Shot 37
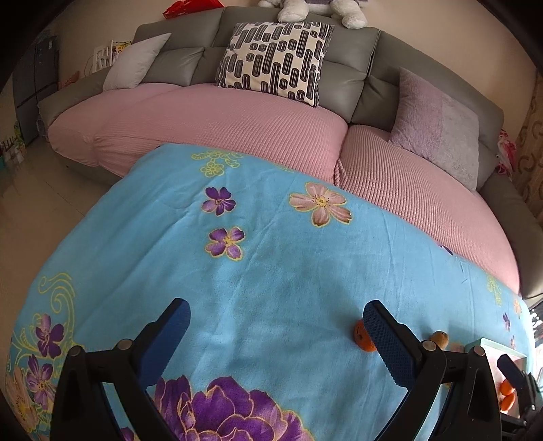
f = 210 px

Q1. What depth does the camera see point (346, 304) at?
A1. 7.7 inches

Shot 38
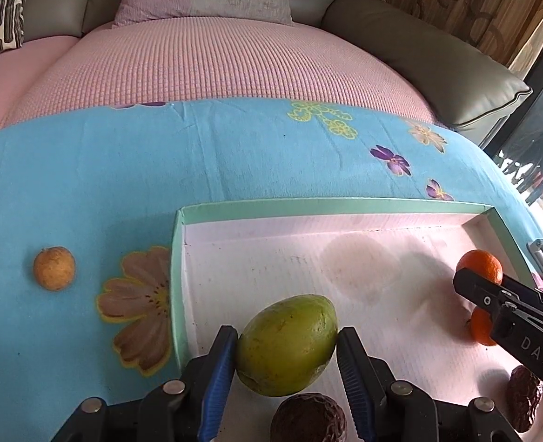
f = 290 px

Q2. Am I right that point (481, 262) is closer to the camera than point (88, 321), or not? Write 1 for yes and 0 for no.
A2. 0

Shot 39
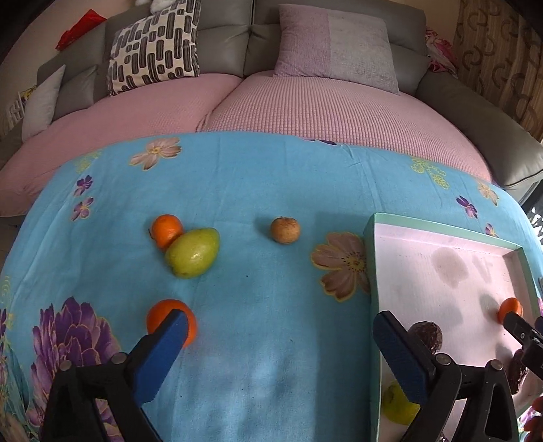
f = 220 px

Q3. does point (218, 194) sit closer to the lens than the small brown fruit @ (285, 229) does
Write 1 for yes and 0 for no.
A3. 0

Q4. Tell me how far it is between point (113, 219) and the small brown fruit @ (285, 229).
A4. 7.9 inches

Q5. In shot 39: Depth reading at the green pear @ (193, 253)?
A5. 6.5 inches

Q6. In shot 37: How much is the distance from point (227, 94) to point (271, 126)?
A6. 10.6 inches

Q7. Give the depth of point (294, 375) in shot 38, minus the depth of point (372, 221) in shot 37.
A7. -7.0 inches

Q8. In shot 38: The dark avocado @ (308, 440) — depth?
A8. 3.2 inches

